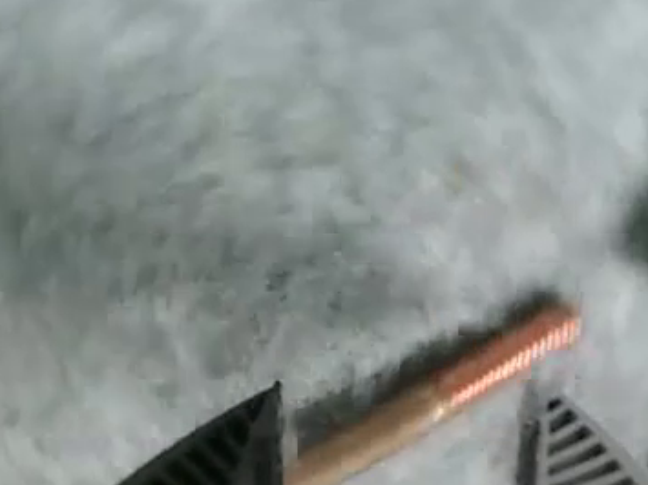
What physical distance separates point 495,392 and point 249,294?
0.163 ft

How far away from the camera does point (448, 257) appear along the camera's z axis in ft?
0.485

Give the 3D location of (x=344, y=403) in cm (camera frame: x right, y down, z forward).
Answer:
(0.4, 3.1, 15.5)

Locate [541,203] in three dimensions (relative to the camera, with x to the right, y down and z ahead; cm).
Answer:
(3.8, -0.7, 14.4)

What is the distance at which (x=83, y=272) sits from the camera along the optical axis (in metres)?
0.154

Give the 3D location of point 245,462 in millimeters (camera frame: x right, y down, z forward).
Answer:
(-11, 31, 113)

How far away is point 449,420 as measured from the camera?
0.508 feet

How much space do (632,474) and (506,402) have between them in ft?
0.163

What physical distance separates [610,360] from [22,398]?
11.3 cm

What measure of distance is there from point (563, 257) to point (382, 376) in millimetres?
39

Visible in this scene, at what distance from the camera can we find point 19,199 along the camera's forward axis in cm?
15.2

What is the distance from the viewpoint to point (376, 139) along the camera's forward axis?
14.4 cm

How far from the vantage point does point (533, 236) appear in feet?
0.477

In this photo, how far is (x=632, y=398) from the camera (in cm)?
15.1

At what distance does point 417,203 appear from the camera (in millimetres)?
146

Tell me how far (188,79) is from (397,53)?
0.118ft

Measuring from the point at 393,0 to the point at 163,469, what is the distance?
8.4 cm

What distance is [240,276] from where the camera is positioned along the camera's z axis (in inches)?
5.96
